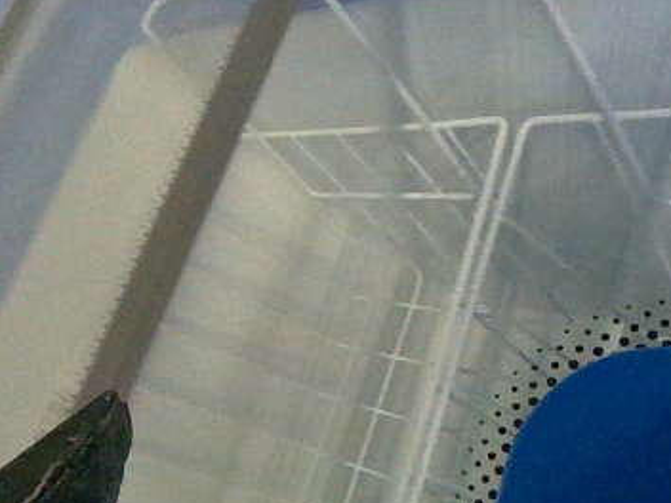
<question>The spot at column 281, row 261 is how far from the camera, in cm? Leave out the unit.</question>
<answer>54.2</answer>
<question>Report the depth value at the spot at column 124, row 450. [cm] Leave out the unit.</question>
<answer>10.1</answer>
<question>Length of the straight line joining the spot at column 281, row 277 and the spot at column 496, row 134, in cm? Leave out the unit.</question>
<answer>20.8</answer>
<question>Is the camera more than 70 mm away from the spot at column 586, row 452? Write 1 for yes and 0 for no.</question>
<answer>1</answer>
